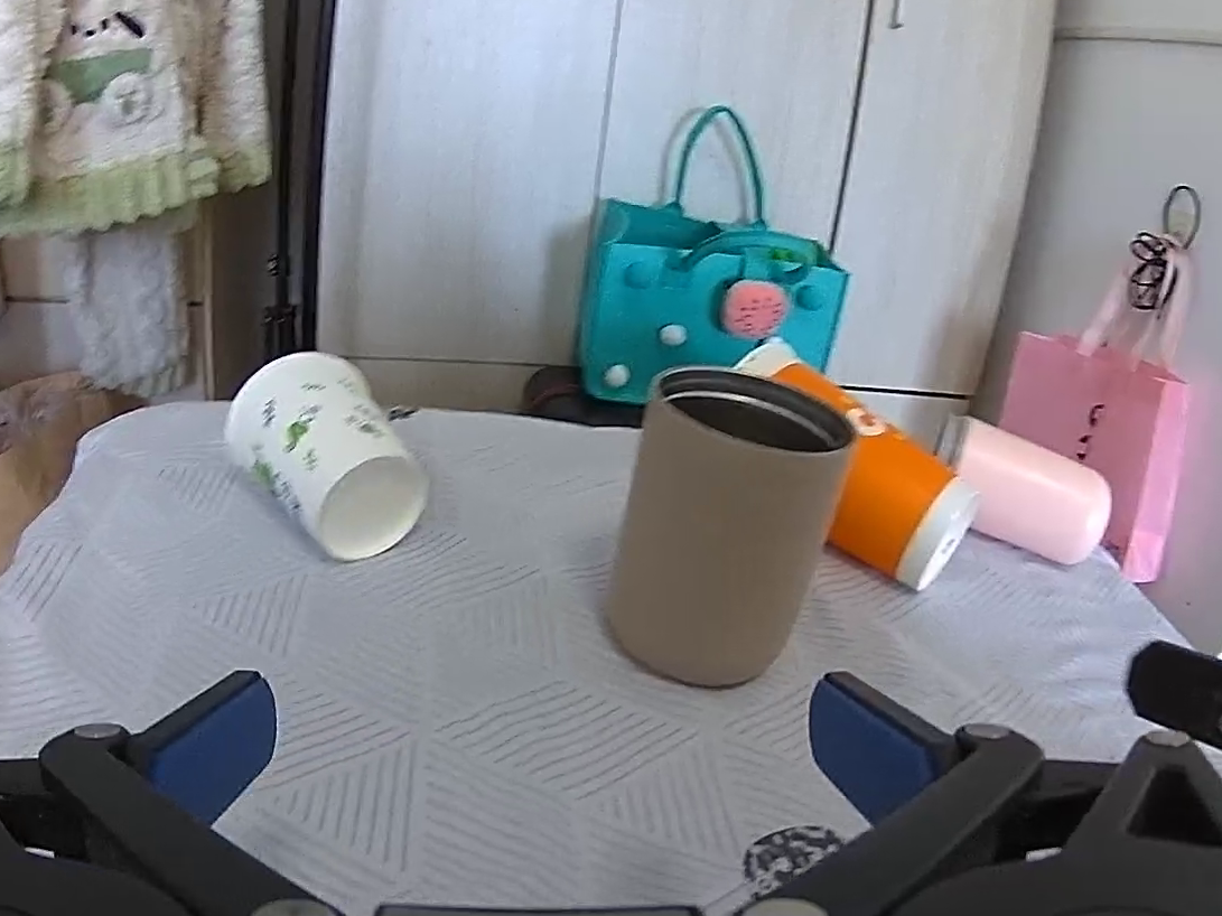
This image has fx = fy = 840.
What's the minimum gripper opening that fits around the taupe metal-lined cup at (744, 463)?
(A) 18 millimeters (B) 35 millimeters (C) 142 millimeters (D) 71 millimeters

D

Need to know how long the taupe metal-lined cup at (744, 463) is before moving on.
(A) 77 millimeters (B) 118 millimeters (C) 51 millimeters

B

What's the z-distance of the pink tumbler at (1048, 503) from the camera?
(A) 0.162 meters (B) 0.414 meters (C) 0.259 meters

B

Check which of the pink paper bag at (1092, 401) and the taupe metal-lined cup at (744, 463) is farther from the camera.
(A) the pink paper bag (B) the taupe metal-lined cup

A

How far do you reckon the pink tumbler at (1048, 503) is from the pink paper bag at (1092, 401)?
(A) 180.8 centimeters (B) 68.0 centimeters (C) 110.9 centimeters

B

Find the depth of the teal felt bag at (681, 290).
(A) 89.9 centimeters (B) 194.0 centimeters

A

